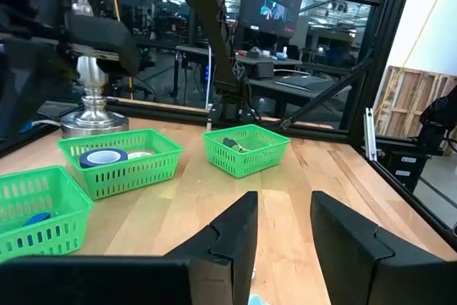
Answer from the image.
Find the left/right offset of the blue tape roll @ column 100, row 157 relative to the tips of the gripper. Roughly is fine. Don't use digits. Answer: left two hundred forty-six millimetres
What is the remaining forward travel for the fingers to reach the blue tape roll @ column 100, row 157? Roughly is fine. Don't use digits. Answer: two hundred eighty-three millimetres
